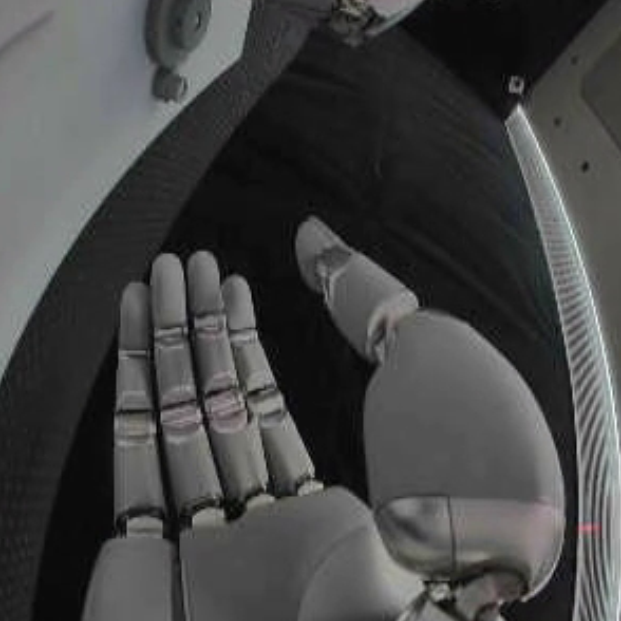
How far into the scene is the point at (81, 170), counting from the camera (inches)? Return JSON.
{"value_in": 5.3}
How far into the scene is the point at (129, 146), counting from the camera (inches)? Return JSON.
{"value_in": 6.9}
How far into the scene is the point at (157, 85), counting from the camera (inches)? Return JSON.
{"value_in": 6.5}
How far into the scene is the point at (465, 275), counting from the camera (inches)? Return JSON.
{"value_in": 42.8}
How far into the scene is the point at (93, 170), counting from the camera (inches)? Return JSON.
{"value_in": 5.8}
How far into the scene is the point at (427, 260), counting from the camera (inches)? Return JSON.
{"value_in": 40.4}
